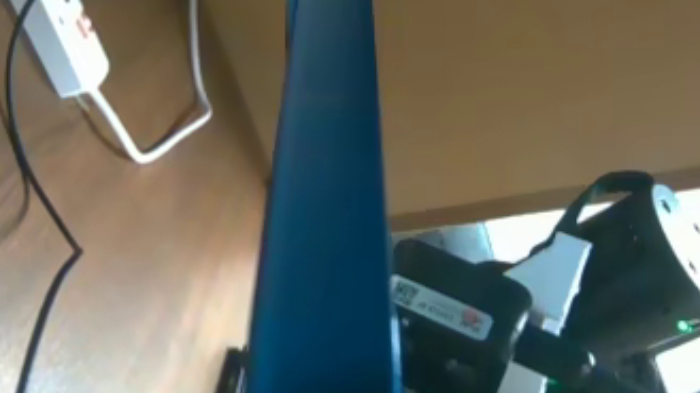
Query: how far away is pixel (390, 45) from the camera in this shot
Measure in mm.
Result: 900 millimetres or so.
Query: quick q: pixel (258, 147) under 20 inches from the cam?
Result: no
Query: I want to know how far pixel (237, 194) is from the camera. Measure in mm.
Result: Approximately 880 millimetres.
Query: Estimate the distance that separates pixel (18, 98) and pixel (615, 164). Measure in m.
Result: Somewhere around 0.745 metres.
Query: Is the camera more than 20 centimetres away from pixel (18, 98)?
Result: yes
